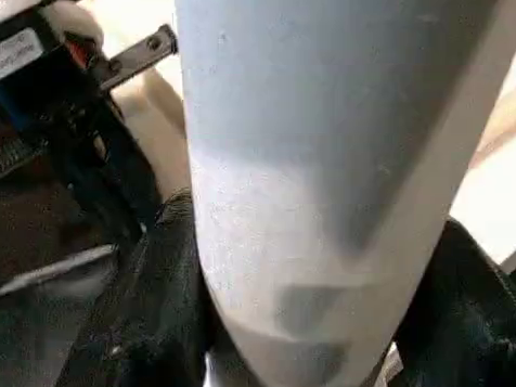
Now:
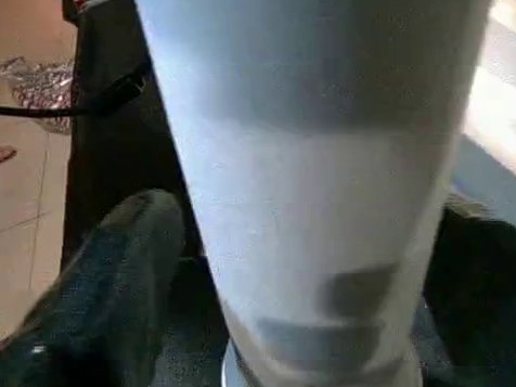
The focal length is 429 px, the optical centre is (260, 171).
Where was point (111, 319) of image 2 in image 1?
on the gripper
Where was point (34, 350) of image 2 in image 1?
on the gripper
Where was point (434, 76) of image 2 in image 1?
on the gripper
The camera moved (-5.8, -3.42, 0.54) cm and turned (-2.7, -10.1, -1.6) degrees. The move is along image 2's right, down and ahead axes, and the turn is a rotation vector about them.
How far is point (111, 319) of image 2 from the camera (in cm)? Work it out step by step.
Same point in image 1: it moves with the camera, so can't triangulate
Depth ≈ 6.2 cm
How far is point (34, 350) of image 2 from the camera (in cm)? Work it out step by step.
Same point in image 1: it moves with the camera, so can't triangulate
Depth ≈ 5.7 cm
